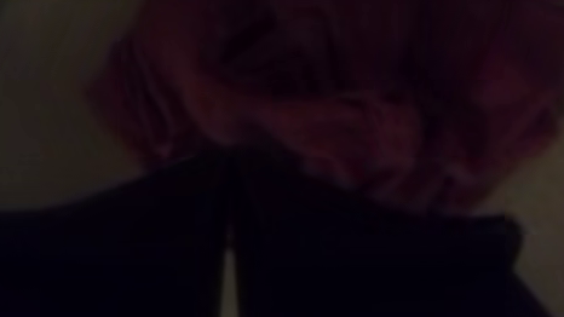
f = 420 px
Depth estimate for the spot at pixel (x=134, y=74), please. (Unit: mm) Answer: 284 mm.
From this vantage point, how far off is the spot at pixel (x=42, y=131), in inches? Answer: 14 in.
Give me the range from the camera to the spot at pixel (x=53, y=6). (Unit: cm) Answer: 39 cm.
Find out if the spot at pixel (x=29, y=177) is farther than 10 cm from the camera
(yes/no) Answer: Yes.
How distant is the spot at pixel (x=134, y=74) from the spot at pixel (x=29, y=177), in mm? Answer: 190 mm.
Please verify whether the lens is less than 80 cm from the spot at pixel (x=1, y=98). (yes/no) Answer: Yes.
